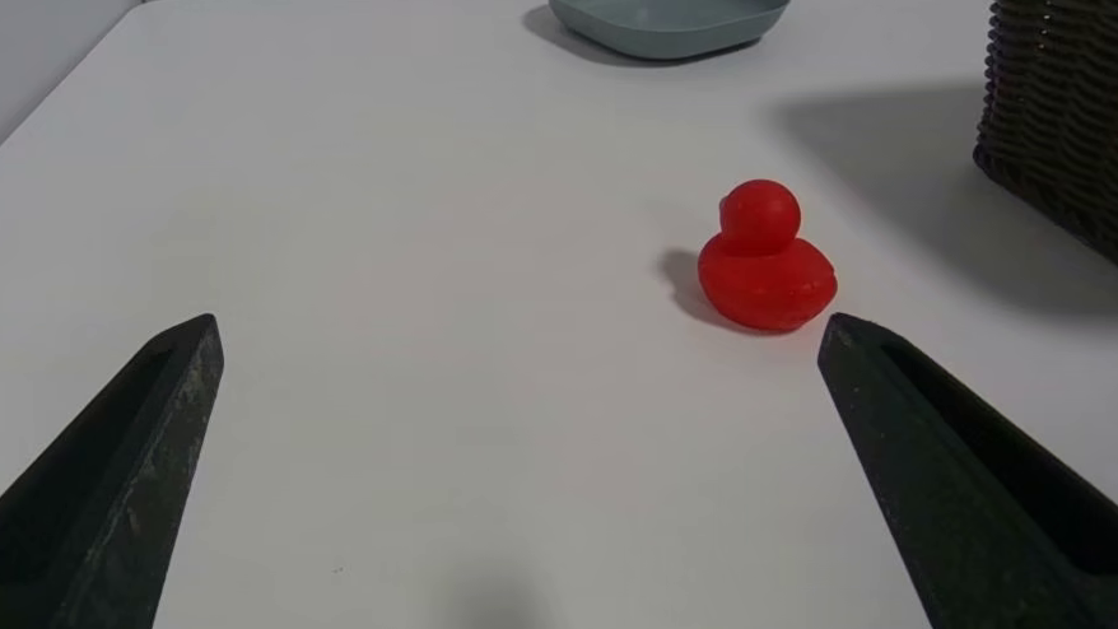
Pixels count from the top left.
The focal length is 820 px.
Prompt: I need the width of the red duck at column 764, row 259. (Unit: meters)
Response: Looks like 0.039 meters.

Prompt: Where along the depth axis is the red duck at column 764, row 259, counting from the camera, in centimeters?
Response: Maybe 29.2 centimeters.

